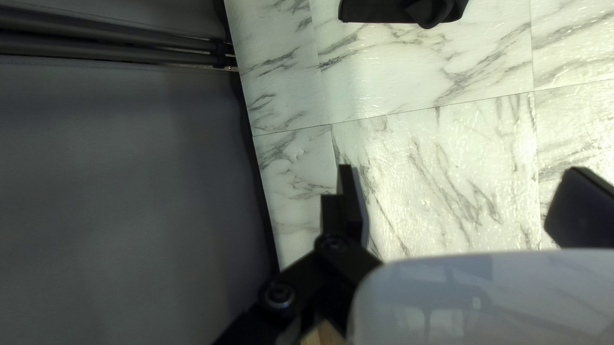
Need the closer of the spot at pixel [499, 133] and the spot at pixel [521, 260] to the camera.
the spot at pixel [521, 260]
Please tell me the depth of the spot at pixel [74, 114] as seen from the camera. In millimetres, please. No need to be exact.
385 millimeters
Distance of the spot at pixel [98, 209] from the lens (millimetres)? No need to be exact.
399 millimeters
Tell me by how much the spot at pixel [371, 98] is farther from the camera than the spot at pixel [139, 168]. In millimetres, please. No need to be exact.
114 millimeters
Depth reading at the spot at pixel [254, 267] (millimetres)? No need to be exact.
669 millimeters
